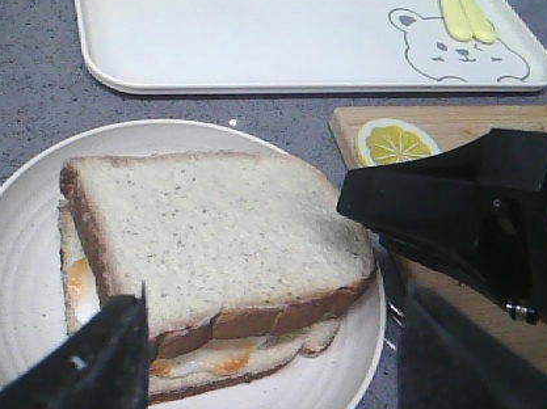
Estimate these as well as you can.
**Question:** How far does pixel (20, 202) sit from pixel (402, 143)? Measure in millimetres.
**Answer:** 231 mm

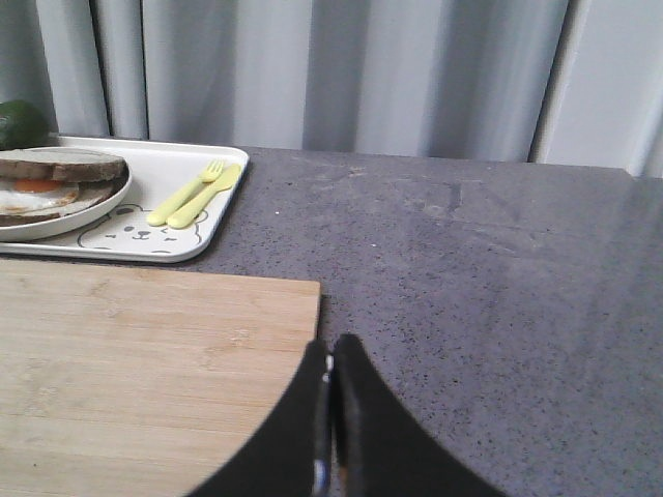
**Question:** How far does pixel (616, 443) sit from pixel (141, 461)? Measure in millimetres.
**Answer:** 283 mm

